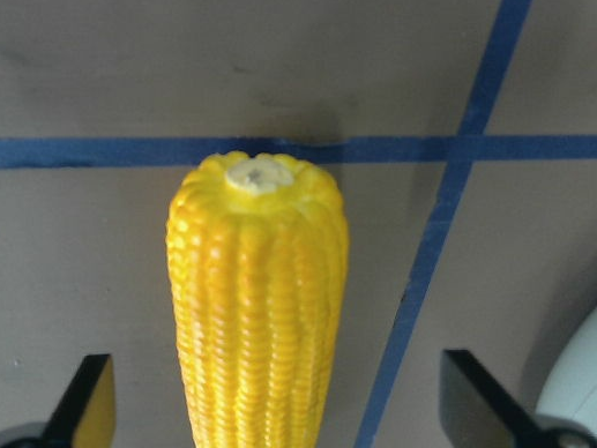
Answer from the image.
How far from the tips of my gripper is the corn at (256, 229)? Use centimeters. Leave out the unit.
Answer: 5.4
